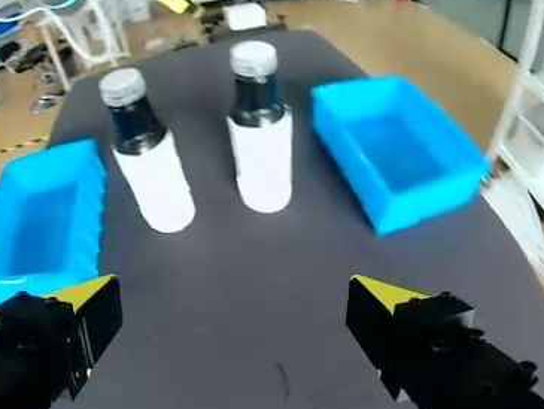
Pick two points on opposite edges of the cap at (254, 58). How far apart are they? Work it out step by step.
Real span ≈ 4.0 cm
Endpoints: (231, 58), (276, 58)
Span in the image = 276 - 231 = 45 px
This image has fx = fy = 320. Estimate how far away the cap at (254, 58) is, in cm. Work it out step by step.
Depth = focal length * real span / span in the image = 320 * 4.0 / 45 = 28.4 cm
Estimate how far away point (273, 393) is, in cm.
23.8
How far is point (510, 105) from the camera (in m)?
1.109
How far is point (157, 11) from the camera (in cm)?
361.3
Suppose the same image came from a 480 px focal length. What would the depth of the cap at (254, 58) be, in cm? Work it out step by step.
Depth = focal length * real span / span in the image = 480 * 4.0 / 45 = 42.7 cm
